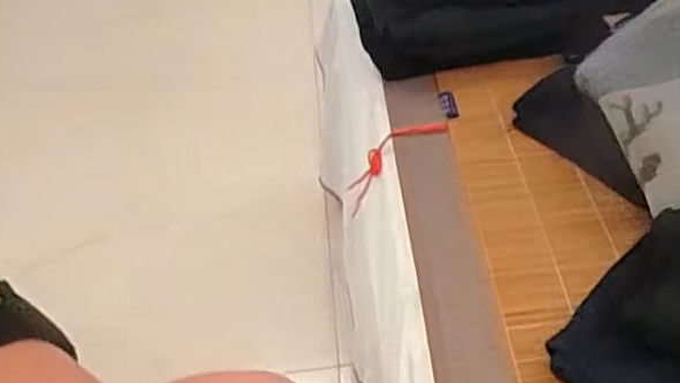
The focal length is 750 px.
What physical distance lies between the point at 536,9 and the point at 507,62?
78 mm

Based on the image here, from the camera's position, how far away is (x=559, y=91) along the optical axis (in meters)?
0.785

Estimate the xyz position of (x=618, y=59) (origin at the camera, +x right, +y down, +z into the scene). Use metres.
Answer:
(0.292, -0.137, 0.740)

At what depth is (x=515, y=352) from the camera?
0.602 m

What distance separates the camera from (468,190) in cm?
74.3

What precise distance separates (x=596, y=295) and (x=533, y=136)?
224 millimetres

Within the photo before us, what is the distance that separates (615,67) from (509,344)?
316 mm

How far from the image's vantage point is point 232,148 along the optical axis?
172.4 cm

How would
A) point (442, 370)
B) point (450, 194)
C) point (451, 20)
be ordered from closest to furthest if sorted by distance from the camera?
point (442, 370), point (450, 194), point (451, 20)

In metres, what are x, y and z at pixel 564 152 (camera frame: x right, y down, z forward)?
(0.240, -0.041, 0.770)

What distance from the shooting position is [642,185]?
66.3 cm

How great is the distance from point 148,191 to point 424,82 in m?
1.132

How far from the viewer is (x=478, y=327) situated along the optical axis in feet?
2.030

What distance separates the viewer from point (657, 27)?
2.431 ft

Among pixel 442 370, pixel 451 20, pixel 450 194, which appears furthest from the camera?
pixel 451 20

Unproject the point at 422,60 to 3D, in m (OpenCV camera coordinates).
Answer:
(0.100, -0.158, 0.885)

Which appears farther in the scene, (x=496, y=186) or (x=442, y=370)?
(x=496, y=186)

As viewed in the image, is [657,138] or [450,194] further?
[450,194]

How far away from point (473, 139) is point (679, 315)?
305mm

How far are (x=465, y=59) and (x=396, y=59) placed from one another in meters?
0.086

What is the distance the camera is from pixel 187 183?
1.771m

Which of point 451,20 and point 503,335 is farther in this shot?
point 451,20

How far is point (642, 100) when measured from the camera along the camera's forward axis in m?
0.691
